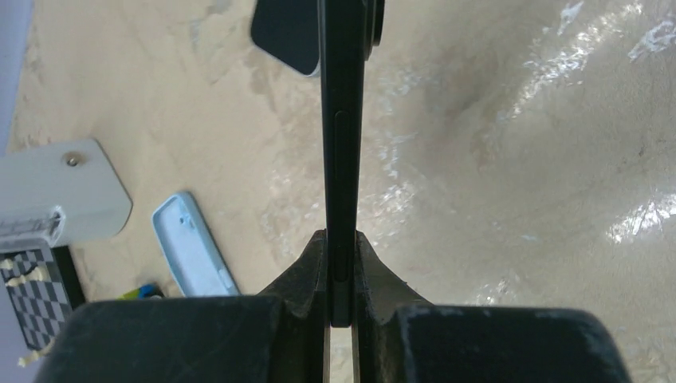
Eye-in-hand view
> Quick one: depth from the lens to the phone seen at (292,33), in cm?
23.5 cm.
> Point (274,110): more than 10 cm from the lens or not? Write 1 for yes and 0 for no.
1
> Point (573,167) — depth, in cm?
It's 17.5 cm away.
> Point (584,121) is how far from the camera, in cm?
16.8 cm, roughly.
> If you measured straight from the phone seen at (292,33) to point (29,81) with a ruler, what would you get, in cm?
Somewhere around 48.0 cm.
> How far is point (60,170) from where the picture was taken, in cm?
It's about 37.5 cm away.
